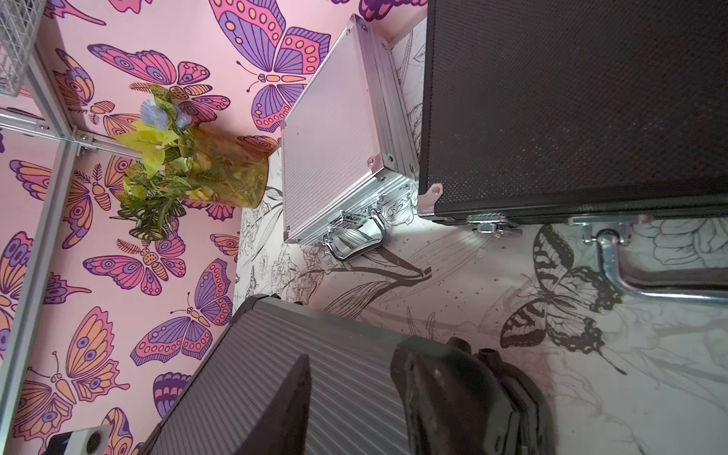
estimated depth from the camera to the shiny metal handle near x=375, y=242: 0.307 m
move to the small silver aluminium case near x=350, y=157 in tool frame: 0.010 m left / 0.025 m up / 0.211 m forward
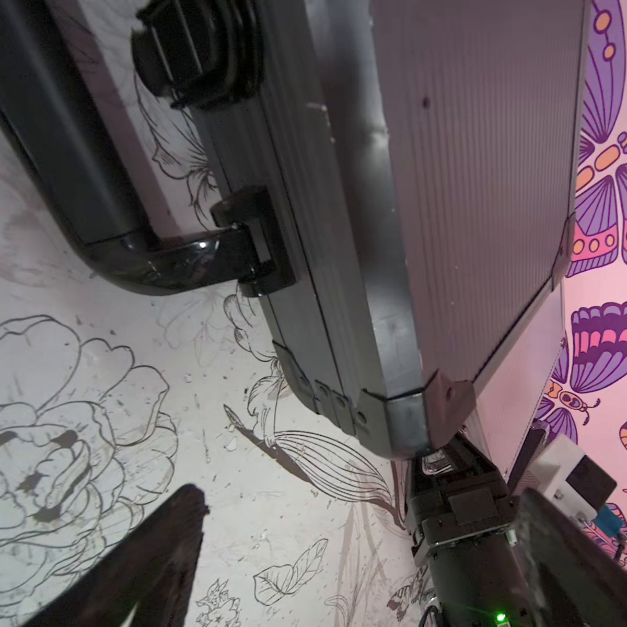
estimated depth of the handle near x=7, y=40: 0.096 m
